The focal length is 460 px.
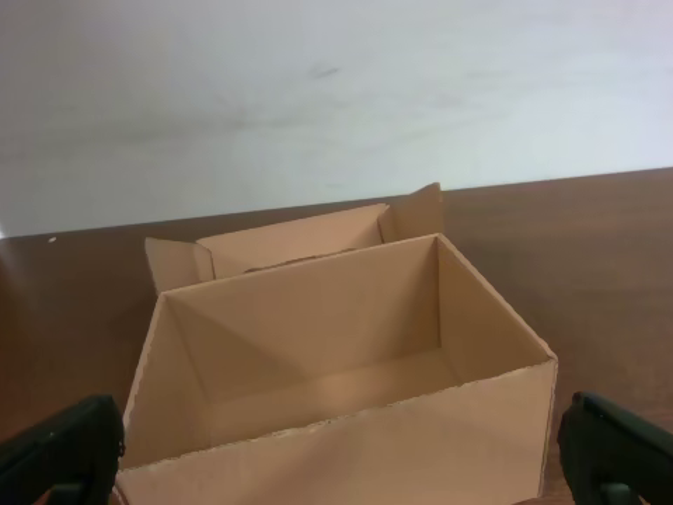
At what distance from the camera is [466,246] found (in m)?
0.482

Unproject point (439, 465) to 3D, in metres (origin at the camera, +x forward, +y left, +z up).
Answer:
(0.212, -0.049, -0.100)

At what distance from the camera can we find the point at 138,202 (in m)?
0.658

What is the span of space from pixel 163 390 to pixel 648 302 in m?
0.370

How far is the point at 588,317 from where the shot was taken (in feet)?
1.179

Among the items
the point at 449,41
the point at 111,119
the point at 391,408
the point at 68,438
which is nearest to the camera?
the point at 68,438

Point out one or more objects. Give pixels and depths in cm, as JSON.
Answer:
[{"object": "container", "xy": [320, 349], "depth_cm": 33.6}]

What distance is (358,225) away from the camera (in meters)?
0.441

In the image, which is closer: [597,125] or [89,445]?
[89,445]

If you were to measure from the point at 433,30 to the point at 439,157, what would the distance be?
0.506 feet

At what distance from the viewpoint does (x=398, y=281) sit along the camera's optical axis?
1.051ft

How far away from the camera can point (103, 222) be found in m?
0.678

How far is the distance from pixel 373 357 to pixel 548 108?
1.337 feet

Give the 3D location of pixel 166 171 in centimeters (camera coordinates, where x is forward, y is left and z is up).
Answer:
(63.1, 23.4, 11.1)

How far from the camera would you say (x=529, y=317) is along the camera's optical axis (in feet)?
1.214

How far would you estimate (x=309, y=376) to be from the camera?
1.131 ft

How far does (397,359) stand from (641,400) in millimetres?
164

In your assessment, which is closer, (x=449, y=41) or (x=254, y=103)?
(x=449, y=41)
